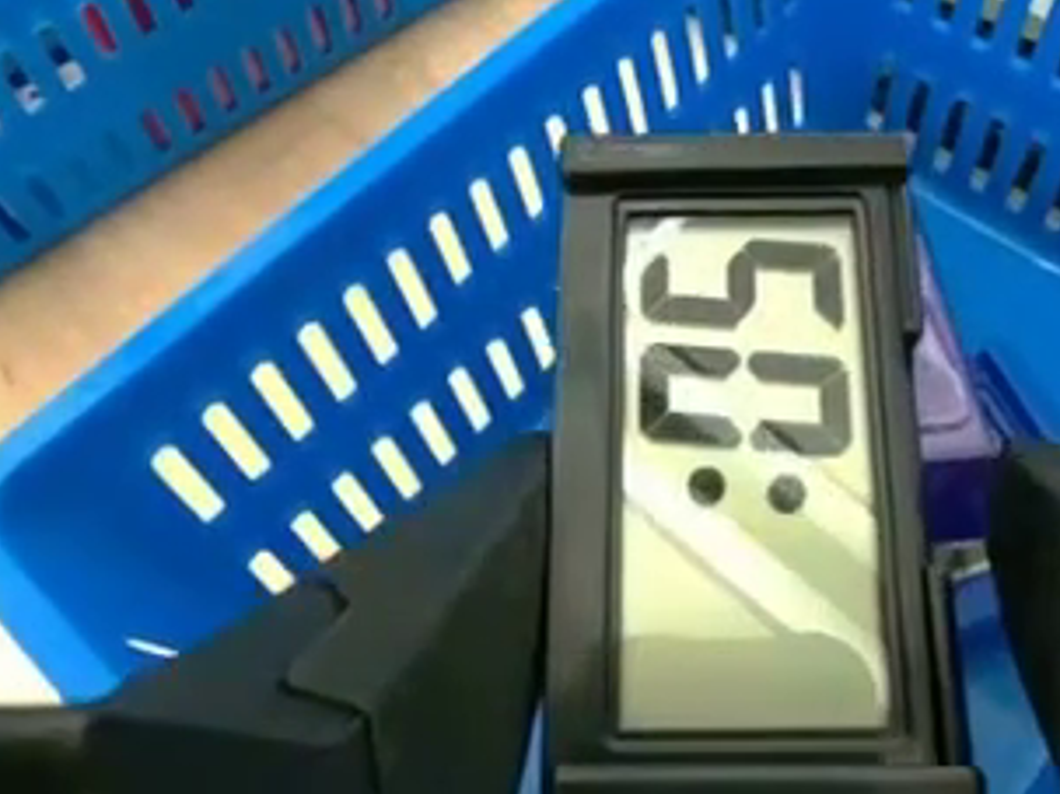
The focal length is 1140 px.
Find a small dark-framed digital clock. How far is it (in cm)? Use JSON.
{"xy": [757, 452], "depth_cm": 9.5}
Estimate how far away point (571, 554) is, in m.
0.093
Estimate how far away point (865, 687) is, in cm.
8.8
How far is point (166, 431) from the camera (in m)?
0.126
